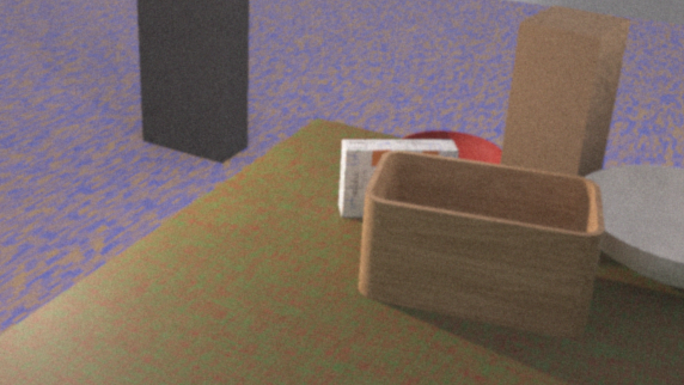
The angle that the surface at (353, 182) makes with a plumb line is 0°.
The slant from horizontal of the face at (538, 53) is 90°.
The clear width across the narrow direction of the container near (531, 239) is 10.9 cm.
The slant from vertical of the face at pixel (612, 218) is 59°.
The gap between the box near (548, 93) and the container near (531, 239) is 9.6 cm.
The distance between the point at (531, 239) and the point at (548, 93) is 23.8 cm.
